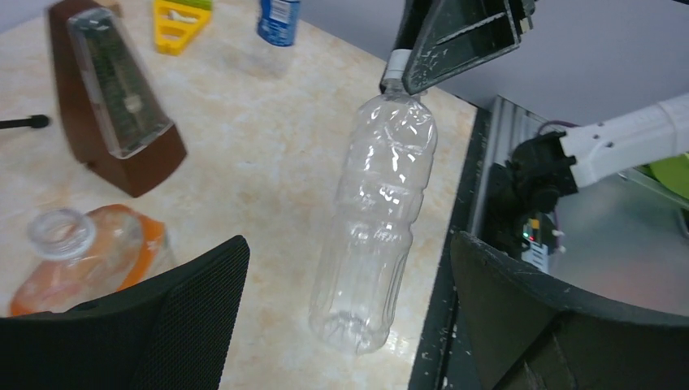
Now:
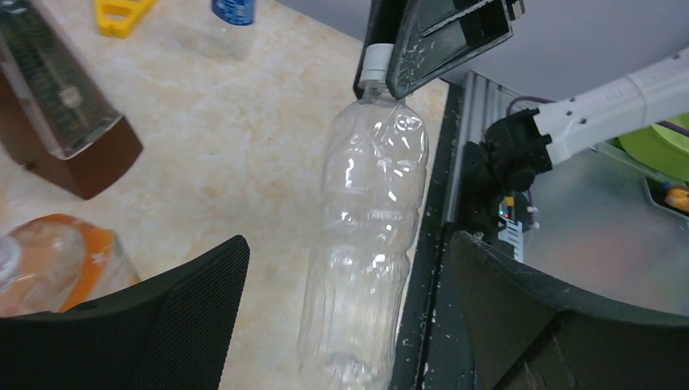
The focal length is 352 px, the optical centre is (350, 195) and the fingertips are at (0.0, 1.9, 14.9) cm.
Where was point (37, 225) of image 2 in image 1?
[102, 212]
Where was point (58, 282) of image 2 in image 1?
[114, 265]
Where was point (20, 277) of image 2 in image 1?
[85, 257]
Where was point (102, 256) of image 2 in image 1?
[155, 244]
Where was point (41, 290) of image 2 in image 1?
[99, 271]
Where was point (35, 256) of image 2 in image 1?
[103, 238]
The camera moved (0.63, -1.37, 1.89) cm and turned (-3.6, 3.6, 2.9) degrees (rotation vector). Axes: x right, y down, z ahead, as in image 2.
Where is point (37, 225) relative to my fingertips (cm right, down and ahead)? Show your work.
Match in image 1: (102, 212)
Lens distortion: small
With the camera's turn undone = (102, 212) rotated by (3.6, -3.6, -2.9) degrees = (69, 204)
Disparity in x = 69 - 37 = 32 px
Pixels from centre = 69 - 350 = -281 px
Depth = (focal length · move right - pixels from centre · move ahead) / disparity = (352 · 0.63 - (-281) · 1.89) / 32 = (221.76 - (-531.09)) / 32 = 752.85 / 32 = 23.5 cm
Right of the camera ≈ -21.2 cm
Down from the camera ≈ 2.1 cm
From the fingertips = (right, down, depth) - fingertips = (-21.2, 2.1, 23.5) - (0.0, 1.9, 14.9) = (-21.2, 0.2, 8.6) cm
Between the fingers? no
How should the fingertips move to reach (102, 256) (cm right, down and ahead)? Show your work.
Match in image 1: (155, 244)
Lens distortion: small
With the camera's turn undone = (155, 244) rotated by (3.6, -3.6, -2.9) degrees = (129, 234)
Disparity in x = 129 - 102 = 27 px
Pixels from centre = 129 - 350 = -221 px
Depth = (focal length · move right - pixels from centre · move ahead) / disparity = (352 · 0.63 - (-221) · 1.89) / 27 = (221.76 - (-417.69)) / 27 = 639.45 / 27 = 23.7 cm
Right of the camera ≈ -16.9 cm
Down from the camera ≈ 4.2 cm
From the fingertips = (right, down, depth) - fingertips = (-16.9, 4.2, 23.7) - (0.0, 1.9, 14.9) = (-16.9, 2.3, 8.8) cm
Between the fingers? no
